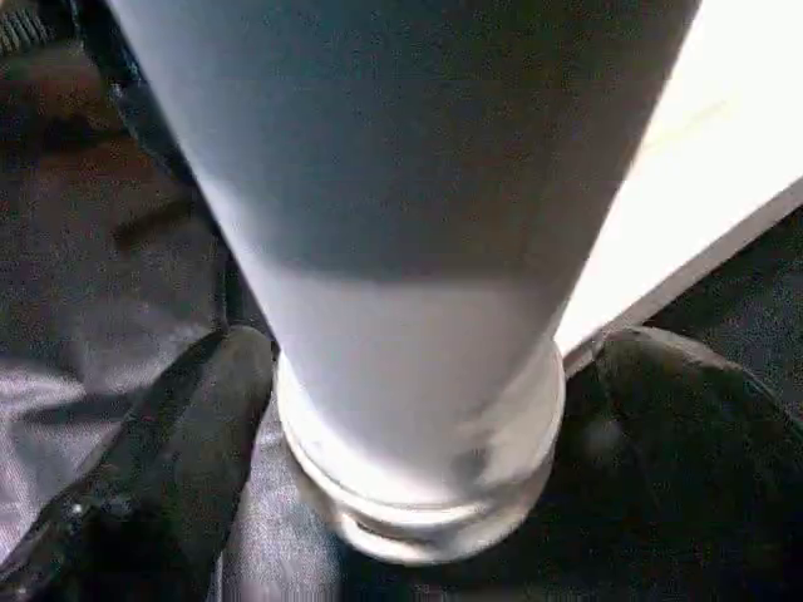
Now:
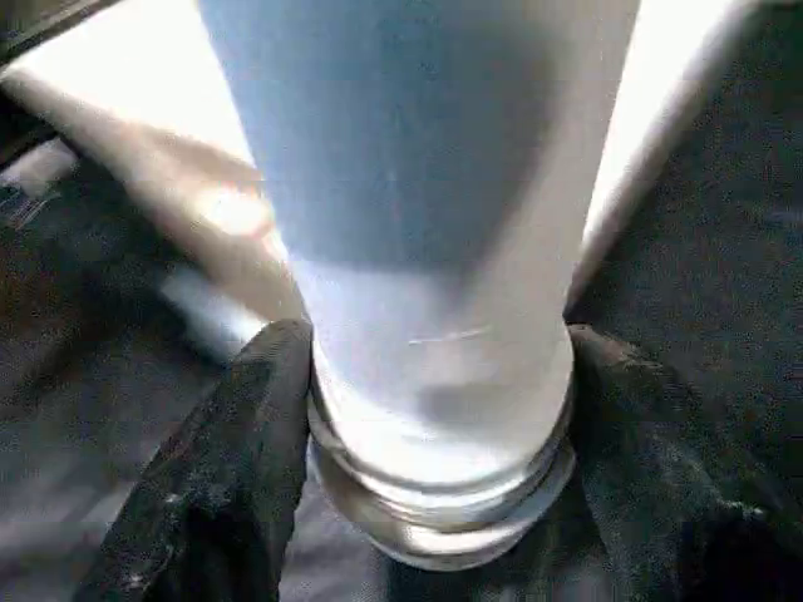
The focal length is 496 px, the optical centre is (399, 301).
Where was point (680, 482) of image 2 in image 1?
on the gripper
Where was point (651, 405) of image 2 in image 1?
on the gripper
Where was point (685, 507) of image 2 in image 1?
on the gripper
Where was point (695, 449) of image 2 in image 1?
on the gripper
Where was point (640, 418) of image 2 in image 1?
on the gripper
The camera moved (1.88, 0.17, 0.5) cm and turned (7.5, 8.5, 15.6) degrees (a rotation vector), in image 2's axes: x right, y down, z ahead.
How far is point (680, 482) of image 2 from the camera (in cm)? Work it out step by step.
Match in image 1: it moves with the camera, so can't triangulate
Estimated depth ≈ 6.3 cm
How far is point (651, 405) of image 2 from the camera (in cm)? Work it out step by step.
Match in image 1: it moves with the camera, so can't triangulate
Estimated depth ≈ 7.0 cm
